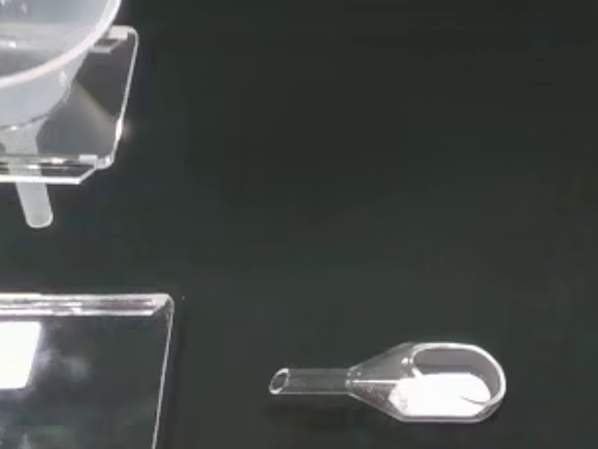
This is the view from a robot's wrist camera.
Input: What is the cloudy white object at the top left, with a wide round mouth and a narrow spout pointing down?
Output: A funnel
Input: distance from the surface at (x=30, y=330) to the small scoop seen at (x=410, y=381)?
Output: About 0.180 m
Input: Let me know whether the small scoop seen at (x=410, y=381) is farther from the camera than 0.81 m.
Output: No
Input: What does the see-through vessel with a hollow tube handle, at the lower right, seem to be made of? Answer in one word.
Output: Glass
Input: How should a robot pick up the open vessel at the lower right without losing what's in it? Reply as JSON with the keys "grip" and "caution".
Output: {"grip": "hold it gently by the narrow tube", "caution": "keep it level with the opening facing up so the white contents don't spill"}
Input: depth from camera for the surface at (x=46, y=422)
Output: About 0.548 m
